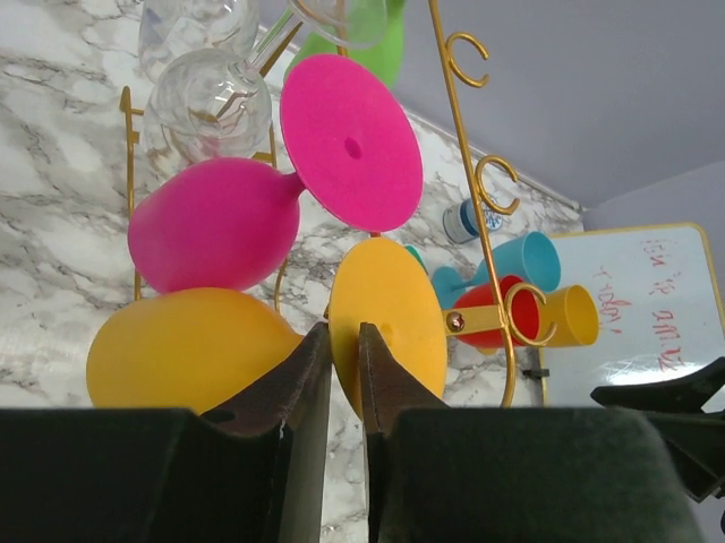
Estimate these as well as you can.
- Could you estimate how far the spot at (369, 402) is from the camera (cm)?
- About 8.5 cm
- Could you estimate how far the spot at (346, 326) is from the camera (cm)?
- About 14.9 cm
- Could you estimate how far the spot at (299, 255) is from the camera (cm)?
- About 55.4 cm
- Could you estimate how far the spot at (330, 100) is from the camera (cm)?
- About 17.6 cm
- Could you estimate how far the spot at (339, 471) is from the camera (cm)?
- About 51.7 cm
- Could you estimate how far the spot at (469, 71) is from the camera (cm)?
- About 67.0 cm
